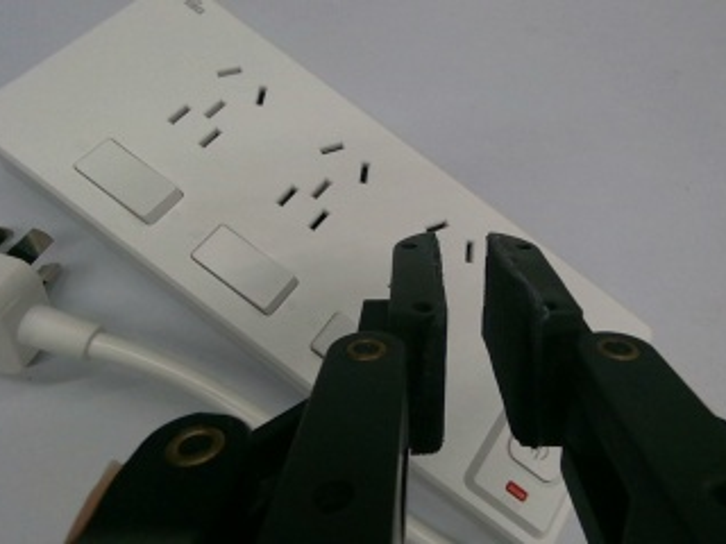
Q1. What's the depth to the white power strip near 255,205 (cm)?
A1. 15.4

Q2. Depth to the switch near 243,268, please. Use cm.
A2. 14.5

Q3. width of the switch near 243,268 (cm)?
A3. 1.3

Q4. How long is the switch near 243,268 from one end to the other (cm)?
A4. 3.0

